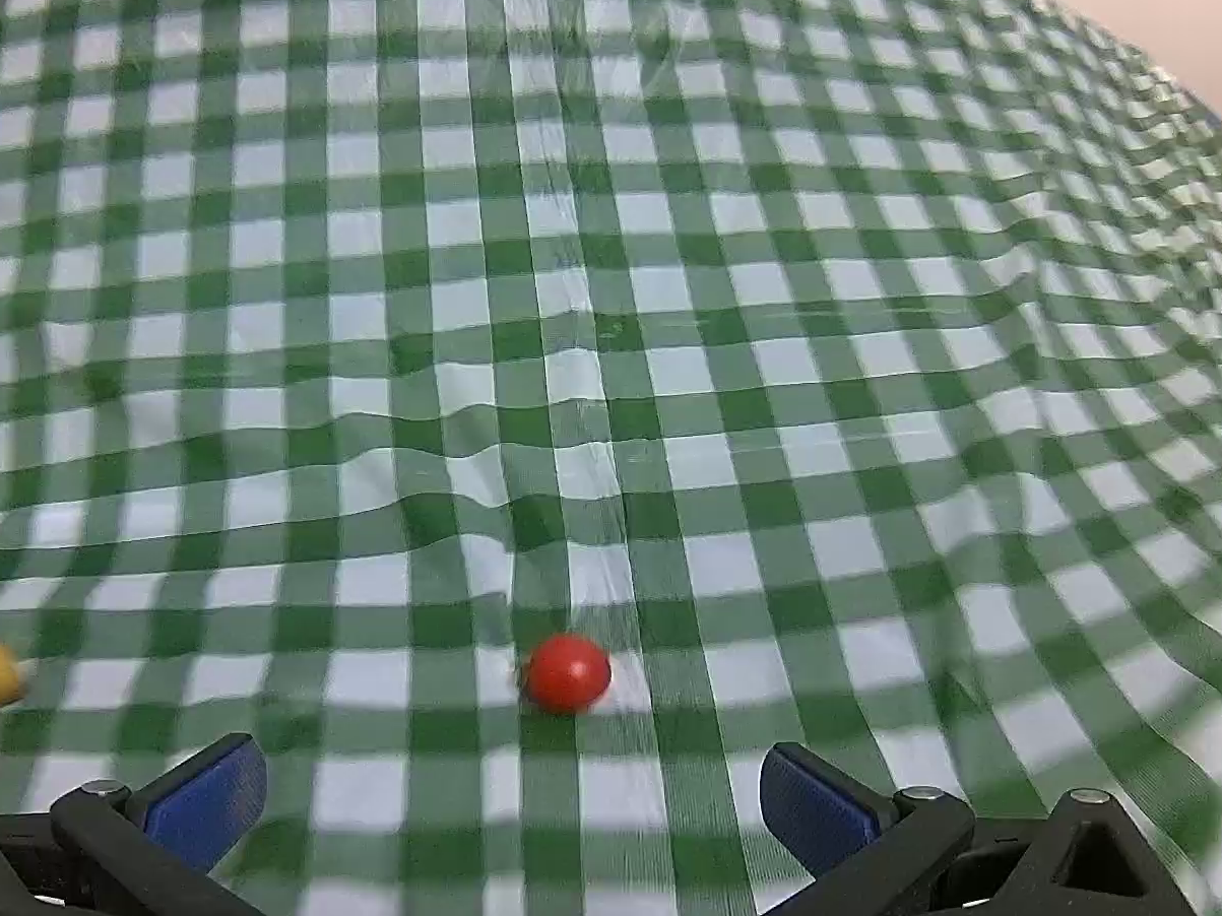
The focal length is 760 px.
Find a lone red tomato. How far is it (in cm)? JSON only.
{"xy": [569, 673], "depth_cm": 29.0}
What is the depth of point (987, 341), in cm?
37.3
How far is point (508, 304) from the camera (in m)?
0.418
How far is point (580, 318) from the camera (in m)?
0.410
